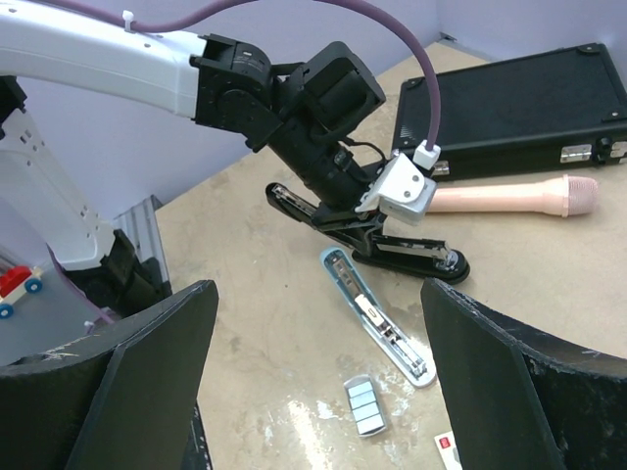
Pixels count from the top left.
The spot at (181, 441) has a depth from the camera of 0.112 m.
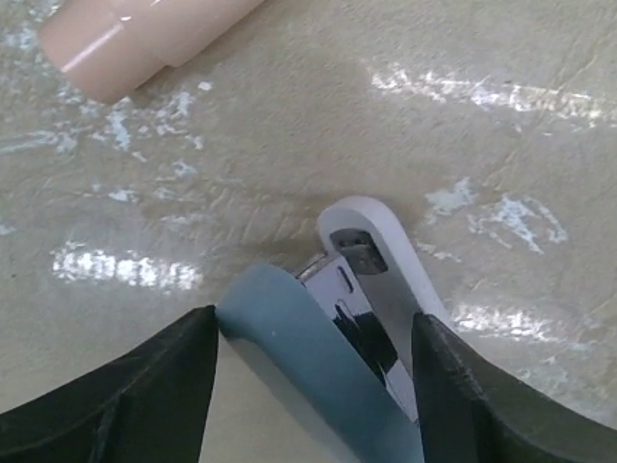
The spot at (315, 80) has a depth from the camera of 0.161 m.
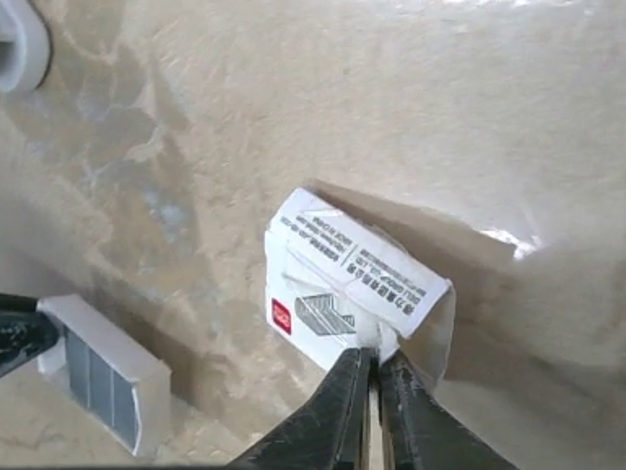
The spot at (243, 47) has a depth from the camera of 0.176 m.
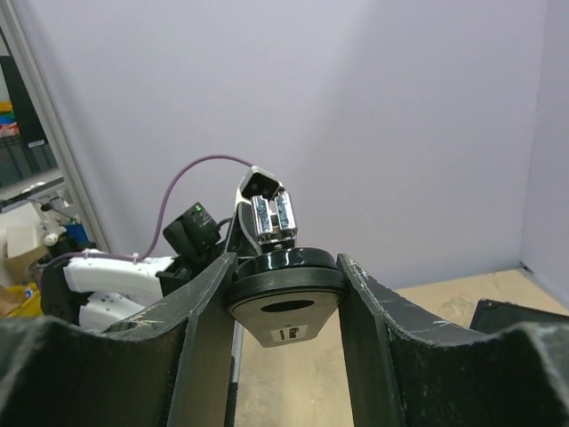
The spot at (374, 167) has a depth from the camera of 0.812 m.
